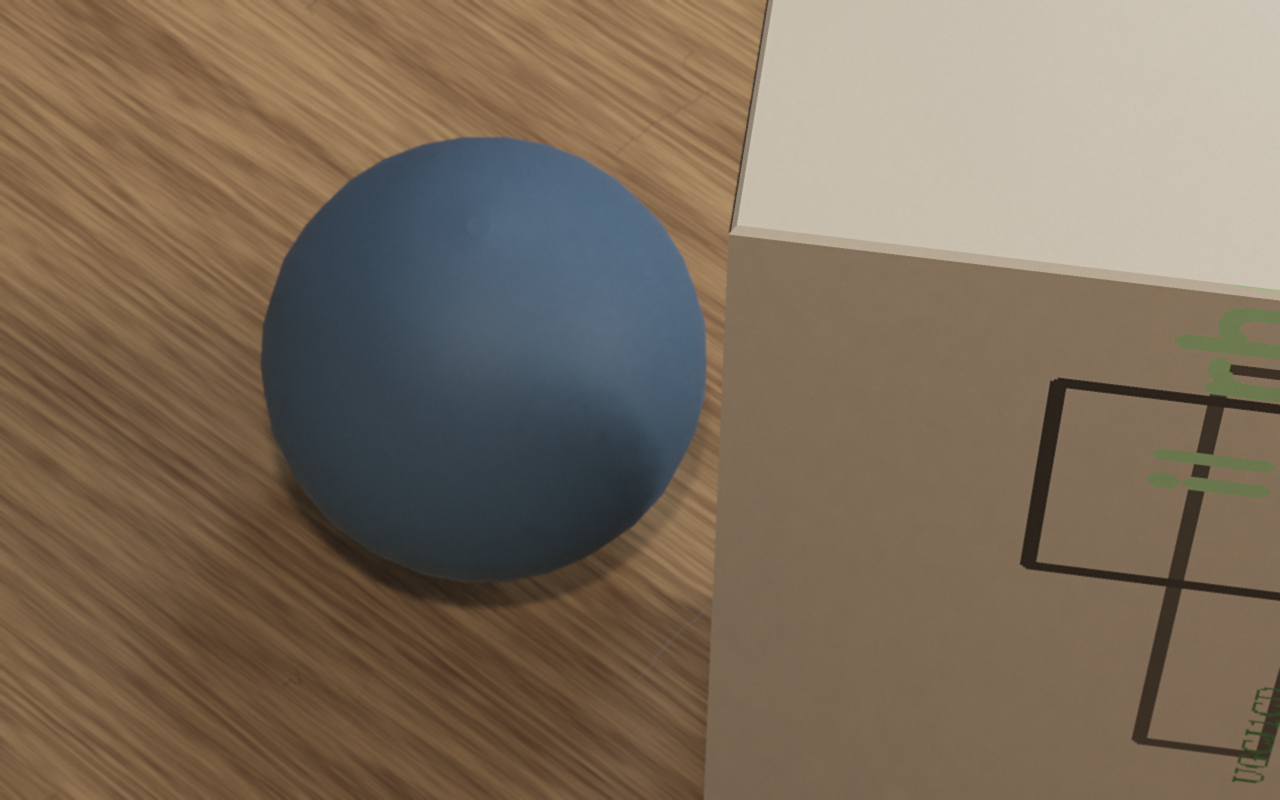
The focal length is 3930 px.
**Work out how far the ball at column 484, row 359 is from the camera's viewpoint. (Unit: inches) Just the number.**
21.8

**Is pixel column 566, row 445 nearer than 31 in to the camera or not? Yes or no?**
yes

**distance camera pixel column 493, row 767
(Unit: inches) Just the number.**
23.1

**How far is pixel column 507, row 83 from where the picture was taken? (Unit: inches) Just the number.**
26.0

